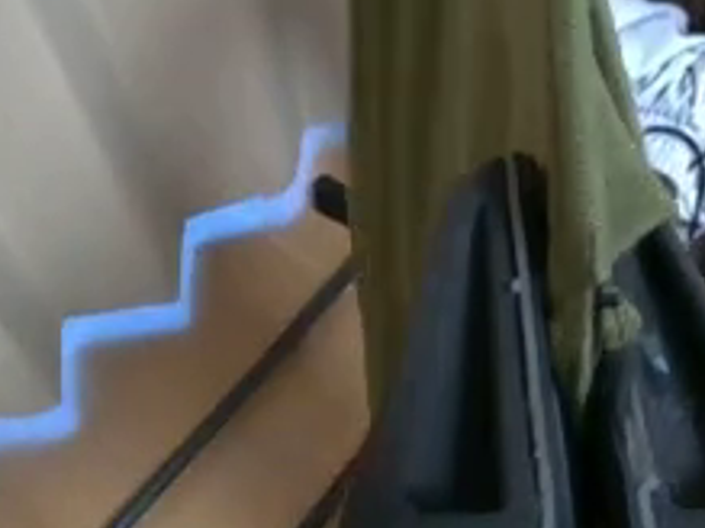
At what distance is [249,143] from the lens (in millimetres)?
1218

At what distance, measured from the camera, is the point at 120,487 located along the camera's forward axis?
1.135m

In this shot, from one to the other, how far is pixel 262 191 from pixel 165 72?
0.241 m

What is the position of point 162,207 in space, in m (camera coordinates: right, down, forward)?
(-0.206, -0.064, 1.186)

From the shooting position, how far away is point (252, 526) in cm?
108.3

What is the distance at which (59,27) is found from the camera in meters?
0.944

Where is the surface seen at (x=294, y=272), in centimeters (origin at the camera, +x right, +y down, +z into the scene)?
(-6.5, 0.8, 126.6)

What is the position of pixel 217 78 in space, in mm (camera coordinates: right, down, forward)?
(-141, -199, 1131)

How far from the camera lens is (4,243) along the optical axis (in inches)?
41.81

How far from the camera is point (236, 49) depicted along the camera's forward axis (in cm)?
112.1

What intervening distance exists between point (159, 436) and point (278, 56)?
43.6cm

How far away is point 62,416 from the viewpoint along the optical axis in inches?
46.54

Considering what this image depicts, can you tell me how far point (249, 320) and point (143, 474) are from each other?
8.30 inches

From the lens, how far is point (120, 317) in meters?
1.218

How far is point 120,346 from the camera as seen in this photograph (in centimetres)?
123.1
